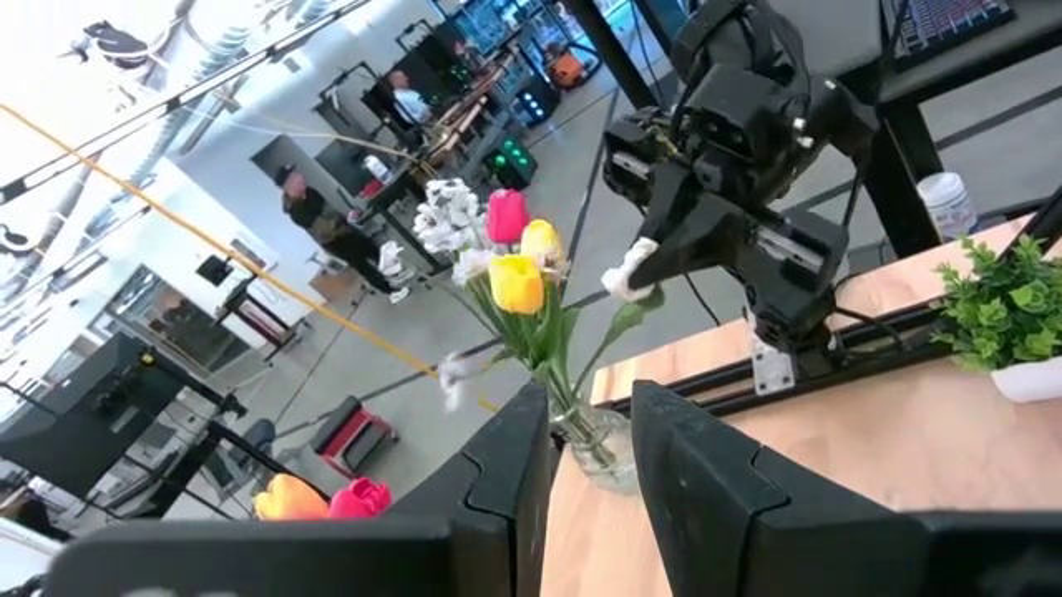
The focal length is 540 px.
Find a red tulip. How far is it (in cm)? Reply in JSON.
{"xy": [506, 206], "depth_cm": 40.6}
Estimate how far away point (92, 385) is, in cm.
208.5
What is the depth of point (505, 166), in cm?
482.5
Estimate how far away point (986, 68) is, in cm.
85.6
